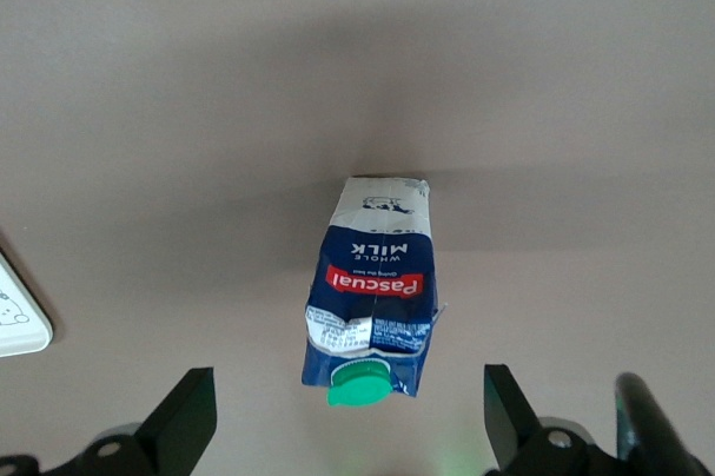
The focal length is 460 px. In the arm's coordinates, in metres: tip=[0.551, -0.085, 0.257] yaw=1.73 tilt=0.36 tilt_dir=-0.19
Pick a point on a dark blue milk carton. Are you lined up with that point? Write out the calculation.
Dark blue milk carton: pixel (372, 311)
Where the gripper would land: (401, 145)
Error right in the image ~ -0.001 m
Error up in the image ~ -0.027 m
Image right, in the arm's axes = (cos(yaw), sin(yaw)) = (cos(1.73), sin(1.73)) = (-0.159, 0.987)
Image up, in the arm's axes = (-sin(yaw), cos(yaw)) = (-0.987, -0.159)
Move = error right * image right + error up * image up = -0.001 * (-0.159, 0.987) + (-0.027) * (-0.987, -0.159) = (0.027, 0.003) m
Goal = tip + move = (0.551, -0.085) + (0.027, 0.003) = (0.578, -0.082) m
Distance to move = sqrt(0.027**2 + 0.003**2) = 0.027 m
Lined up (within 0.02 m)? 0.027 >= 0.02, so no
